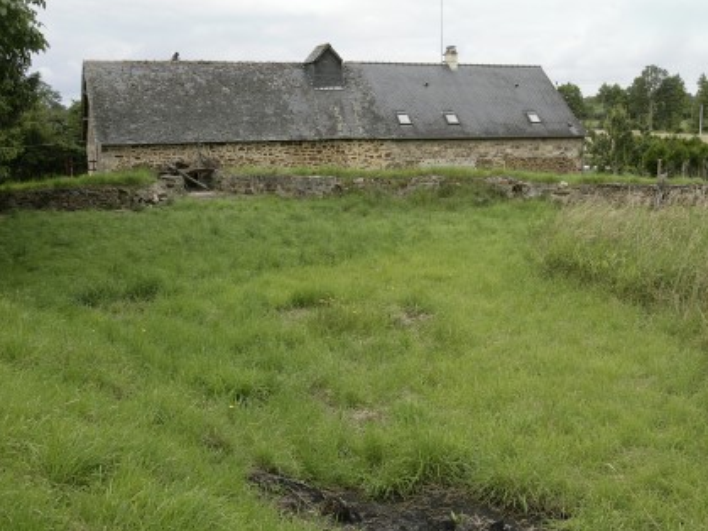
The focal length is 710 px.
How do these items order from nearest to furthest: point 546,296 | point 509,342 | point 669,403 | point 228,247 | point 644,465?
point 644,465
point 669,403
point 509,342
point 546,296
point 228,247

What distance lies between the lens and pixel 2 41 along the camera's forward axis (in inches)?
369

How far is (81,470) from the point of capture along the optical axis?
419 centimetres

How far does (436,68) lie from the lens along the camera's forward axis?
100ft

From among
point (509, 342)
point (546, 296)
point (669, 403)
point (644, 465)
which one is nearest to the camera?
point (644, 465)

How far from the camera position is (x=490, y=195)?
18679 millimetres

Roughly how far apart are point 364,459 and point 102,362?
8.83ft

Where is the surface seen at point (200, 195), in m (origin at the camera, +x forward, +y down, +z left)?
(20.09, -1.99, 4.23)

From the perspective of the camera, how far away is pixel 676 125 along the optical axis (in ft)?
199

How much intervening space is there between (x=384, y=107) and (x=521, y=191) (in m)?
10.3

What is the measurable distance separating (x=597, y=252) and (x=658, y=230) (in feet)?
4.02

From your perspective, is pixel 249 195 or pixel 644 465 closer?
pixel 644 465

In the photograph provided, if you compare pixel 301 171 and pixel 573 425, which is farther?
pixel 301 171

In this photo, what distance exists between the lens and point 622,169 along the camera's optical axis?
35.1 m

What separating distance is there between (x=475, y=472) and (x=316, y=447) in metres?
1.23

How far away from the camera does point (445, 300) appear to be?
9.08m

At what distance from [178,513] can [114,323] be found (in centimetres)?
470

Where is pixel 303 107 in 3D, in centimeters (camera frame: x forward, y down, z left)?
(2691, -605, 190)

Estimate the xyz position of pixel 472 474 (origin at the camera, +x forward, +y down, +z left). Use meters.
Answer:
(5.10, 1.48, -0.85)

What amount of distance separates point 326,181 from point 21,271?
9.72 m

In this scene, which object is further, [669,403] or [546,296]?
[546,296]

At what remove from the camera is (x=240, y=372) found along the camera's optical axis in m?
6.78

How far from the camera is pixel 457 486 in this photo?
5136 millimetres
